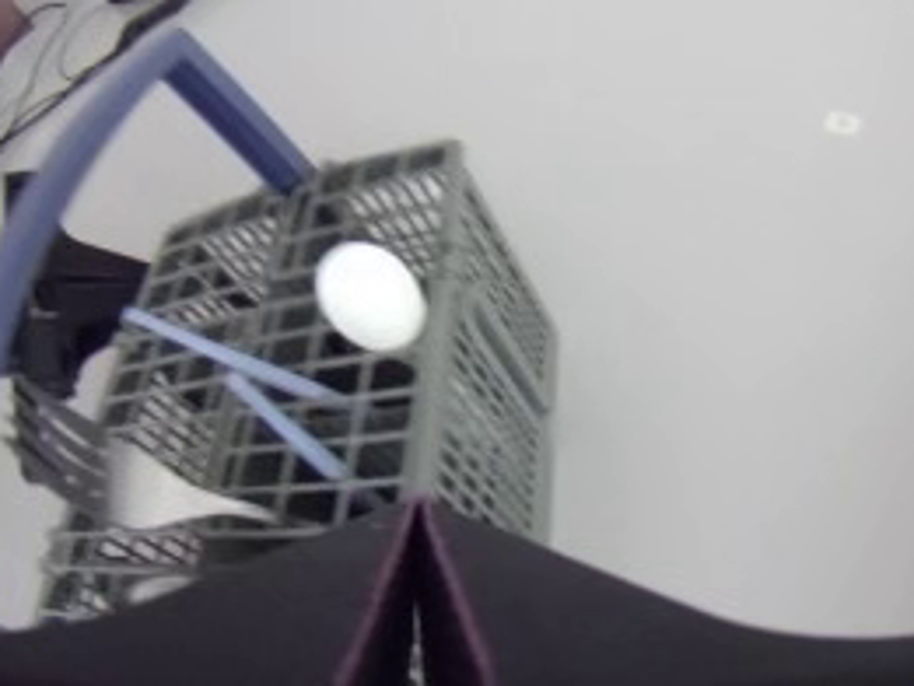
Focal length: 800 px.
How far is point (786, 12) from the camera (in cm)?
43.1
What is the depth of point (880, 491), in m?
0.257
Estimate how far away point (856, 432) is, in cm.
27.4
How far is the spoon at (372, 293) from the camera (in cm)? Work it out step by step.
Real span ≈ 3.1 cm
Edges: (335, 331), (402, 264)
Span in the image = sqrt((402 - 335)^2 + (331 - 264)^2) = 95 px
Depth = focal length * real span / span in the image = 800 * 3.1 / 95 = 26.1 cm
